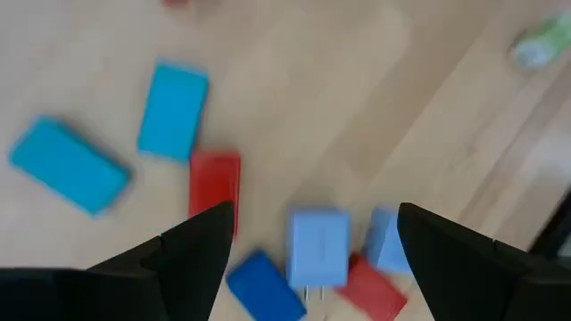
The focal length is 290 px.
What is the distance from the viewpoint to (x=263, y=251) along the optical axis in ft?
0.756

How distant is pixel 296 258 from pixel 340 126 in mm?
111

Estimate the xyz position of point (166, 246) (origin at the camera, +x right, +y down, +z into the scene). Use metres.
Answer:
(-0.029, 0.020, 0.069)

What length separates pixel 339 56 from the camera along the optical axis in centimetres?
23.6

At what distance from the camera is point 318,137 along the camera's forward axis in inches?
9.29

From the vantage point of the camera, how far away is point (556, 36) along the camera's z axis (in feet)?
0.819

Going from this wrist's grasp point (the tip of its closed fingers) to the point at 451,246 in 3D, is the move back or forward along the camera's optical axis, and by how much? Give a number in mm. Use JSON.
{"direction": "back", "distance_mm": 35}

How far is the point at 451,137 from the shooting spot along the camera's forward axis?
26.5 cm

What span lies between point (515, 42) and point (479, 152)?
0.113 metres

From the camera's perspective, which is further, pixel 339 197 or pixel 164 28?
pixel 339 197

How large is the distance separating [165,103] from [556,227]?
0.390m

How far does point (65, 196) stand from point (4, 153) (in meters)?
0.052

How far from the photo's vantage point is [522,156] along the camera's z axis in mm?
285

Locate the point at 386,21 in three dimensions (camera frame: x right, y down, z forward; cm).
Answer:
(8.4, -12.0, 24.3)

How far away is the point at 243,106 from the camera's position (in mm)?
221

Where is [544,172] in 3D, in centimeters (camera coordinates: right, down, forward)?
(26.3, 0.9, 29.2)

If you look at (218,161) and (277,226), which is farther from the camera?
(277,226)

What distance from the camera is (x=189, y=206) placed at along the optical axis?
0.205m

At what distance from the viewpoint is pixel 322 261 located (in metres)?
0.213

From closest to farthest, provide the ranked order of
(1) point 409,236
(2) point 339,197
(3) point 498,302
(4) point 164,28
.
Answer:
(3) point 498,302 < (1) point 409,236 < (4) point 164,28 < (2) point 339,197

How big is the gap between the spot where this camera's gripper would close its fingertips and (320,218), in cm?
10.5

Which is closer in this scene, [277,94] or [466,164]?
[277,94]

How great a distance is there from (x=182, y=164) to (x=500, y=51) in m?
0.306

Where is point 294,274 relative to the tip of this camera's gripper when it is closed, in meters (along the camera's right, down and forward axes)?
(-0.005, 0.062, 0.101)

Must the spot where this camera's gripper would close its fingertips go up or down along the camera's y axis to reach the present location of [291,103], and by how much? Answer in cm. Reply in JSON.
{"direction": "up", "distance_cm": 6.6}

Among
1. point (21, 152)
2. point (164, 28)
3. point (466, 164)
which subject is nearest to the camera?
point (21, 152)

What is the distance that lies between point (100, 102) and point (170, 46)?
63 mm
